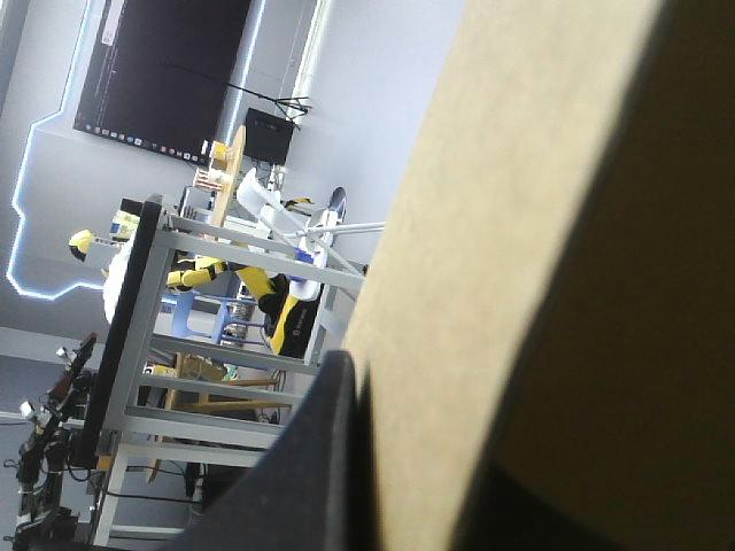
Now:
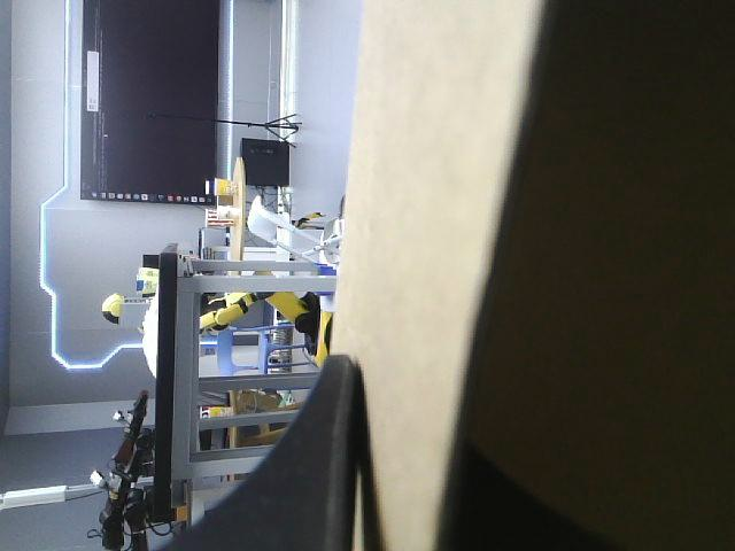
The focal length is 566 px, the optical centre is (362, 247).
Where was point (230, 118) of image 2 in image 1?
[242, 85]
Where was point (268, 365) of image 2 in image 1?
[221, 337]
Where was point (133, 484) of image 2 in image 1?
[62, 424]
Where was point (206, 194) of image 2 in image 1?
[201, 154]
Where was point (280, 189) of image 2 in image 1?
[275, 167]
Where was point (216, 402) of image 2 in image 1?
[161, 361]
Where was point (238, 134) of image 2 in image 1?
[246, 103]
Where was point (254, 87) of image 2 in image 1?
[273, 61]
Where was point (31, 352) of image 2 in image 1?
out of view
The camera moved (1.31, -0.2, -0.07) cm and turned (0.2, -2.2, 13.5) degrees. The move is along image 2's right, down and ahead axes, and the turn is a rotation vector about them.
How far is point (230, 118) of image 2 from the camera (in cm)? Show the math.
Same point in image 1: (242, 85)
Lens distortion: small
With the camera's turn undone = (242, 85) rotated by (-0.2, 2.2, -13.5) degrees = (231, 118)
Parallax in x = 231 − 230 = 1 px, too small to triangulate
Depth by eye ≈ 459.5 cm
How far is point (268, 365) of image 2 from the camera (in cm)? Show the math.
Same point in image 1: (221, 337)
Lens distortion: small
With the camera's turn undone = (221, 337) rotated by (-0.2, 2.2, -13.5) degrees = (268, 366)
Parallax in y = 366 − 365 = 1 px, too small to triangulate
Depth by eye ≈ 418.2 cm
